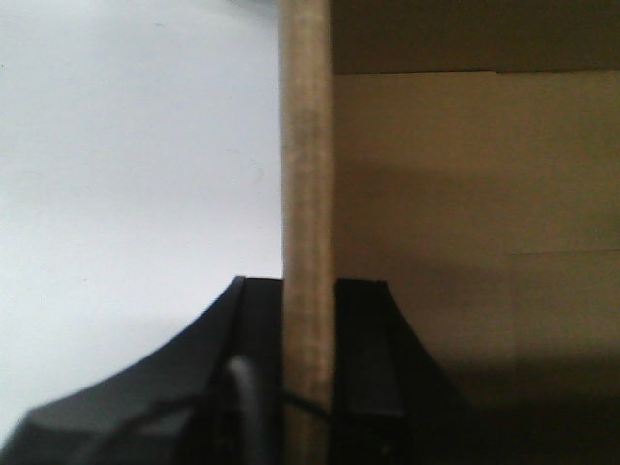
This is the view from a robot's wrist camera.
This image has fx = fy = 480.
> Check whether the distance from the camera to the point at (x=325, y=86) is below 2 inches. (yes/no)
No.
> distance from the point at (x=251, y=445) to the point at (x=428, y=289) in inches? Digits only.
9.6
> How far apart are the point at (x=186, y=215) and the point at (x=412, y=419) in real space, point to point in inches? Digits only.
13.2
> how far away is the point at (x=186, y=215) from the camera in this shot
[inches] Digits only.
15.2
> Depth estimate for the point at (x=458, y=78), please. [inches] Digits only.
13.3
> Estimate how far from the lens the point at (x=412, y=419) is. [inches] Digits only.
2.8
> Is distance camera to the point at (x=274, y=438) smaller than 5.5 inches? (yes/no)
Yes.
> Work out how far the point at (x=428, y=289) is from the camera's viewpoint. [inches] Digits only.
11.9
